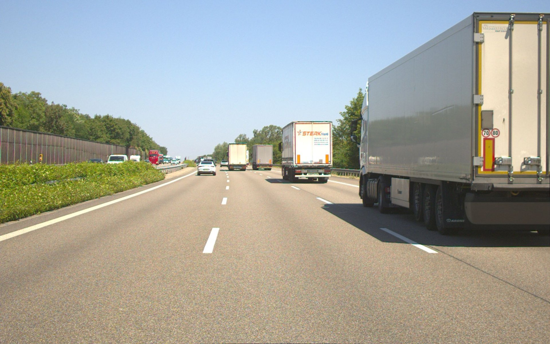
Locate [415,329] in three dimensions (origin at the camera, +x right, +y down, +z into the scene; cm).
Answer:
(128, 145, 887)

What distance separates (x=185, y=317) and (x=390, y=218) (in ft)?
55.9

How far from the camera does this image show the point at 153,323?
9.24 meters

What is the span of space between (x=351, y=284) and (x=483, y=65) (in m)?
6.00

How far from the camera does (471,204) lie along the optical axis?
1815cm

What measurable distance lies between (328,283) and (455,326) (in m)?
3.22

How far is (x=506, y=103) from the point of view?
15641 mm

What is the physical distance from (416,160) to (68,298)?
44.1 ft

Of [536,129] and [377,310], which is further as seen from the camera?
[536,129]

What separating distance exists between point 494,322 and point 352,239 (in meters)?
9.67

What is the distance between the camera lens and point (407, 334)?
8693 millimetres

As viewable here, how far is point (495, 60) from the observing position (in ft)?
51.4

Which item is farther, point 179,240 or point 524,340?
point 179,240

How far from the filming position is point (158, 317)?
9694 millimetres

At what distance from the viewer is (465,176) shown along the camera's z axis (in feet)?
59.0

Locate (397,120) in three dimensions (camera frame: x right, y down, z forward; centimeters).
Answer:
(331, -126, 2610)

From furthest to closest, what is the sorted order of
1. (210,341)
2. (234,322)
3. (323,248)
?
(323,248) → (234,322) → (210,341)

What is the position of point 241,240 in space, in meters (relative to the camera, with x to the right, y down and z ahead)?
(-0.61, 1.37, 18.71)

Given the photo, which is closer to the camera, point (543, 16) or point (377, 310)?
point (377, 310)

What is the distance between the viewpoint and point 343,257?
15411mm

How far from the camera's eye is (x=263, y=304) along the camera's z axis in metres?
10.6

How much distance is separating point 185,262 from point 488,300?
535 cm

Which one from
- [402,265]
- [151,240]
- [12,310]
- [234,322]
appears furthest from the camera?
[151,240]
